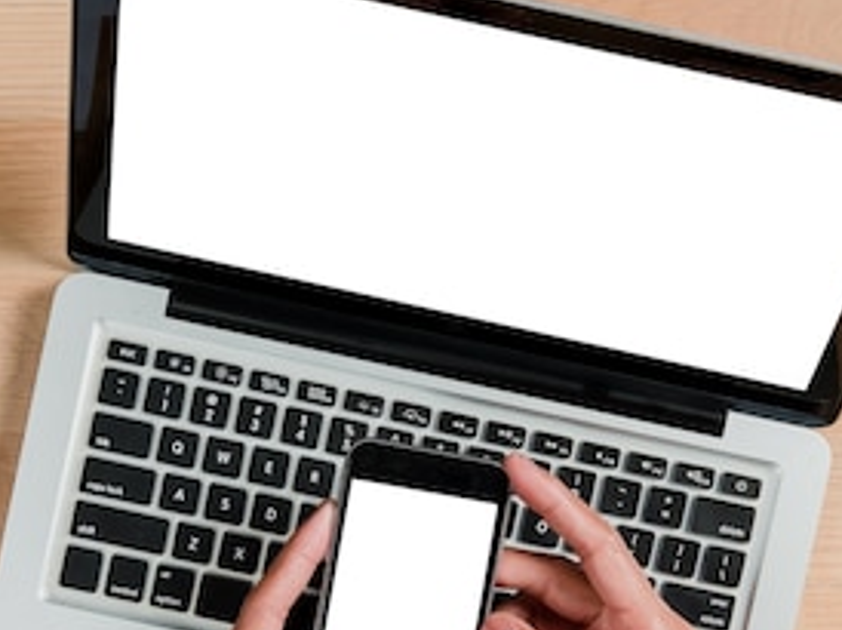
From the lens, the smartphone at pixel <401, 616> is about 857 mm away.
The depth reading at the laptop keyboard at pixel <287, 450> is 892 mm.
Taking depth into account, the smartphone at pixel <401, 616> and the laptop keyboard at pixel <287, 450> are 87 mm apart.
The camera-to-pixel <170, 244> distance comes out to 867 mm.
